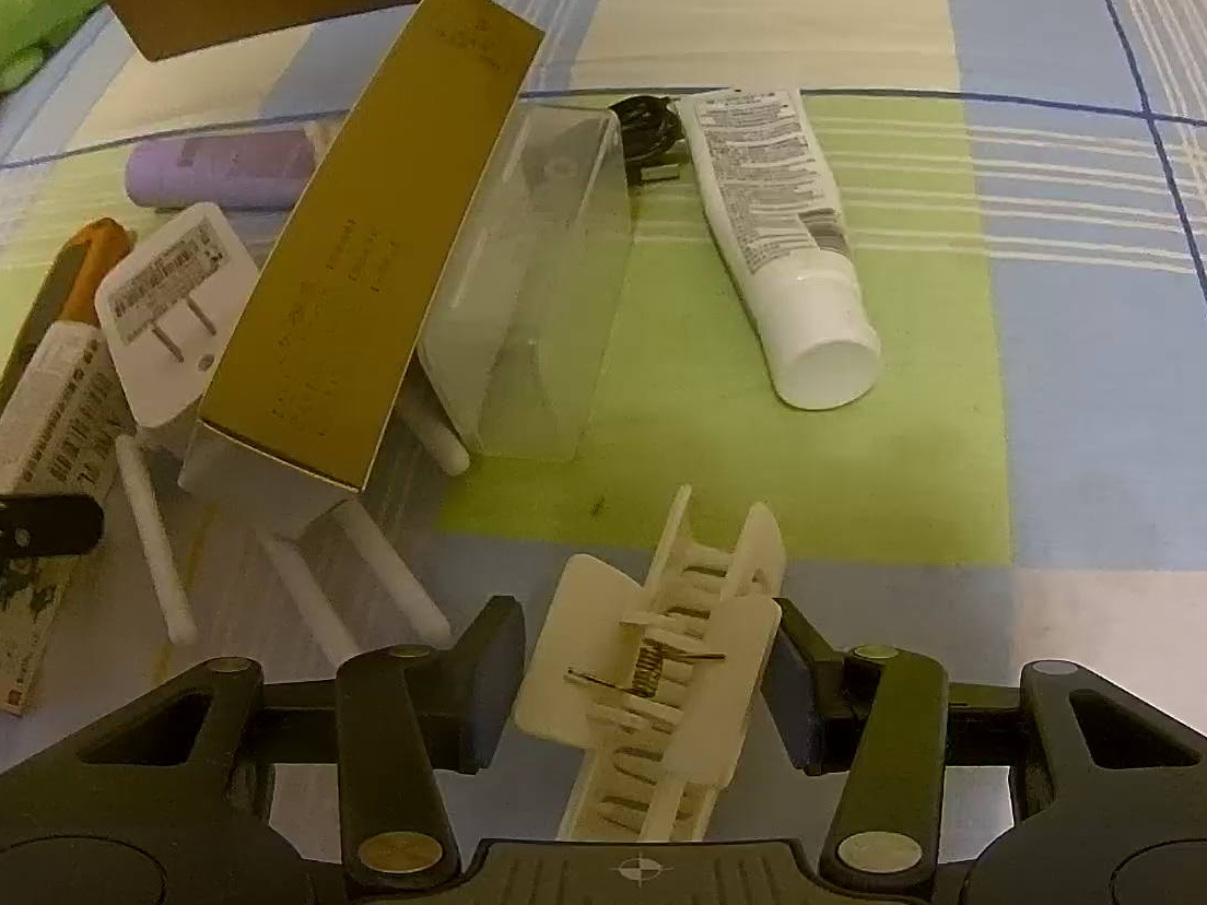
[request] Give me the width of the white tube located at [764, 179], please. Answer in cm. No need to be exact.
[reply] Approximately 3 cm.
[request] i need the depth for the white tube located at [764, 179]
Answer in cm. No need to be exact.
[reply] Around 24 cm.
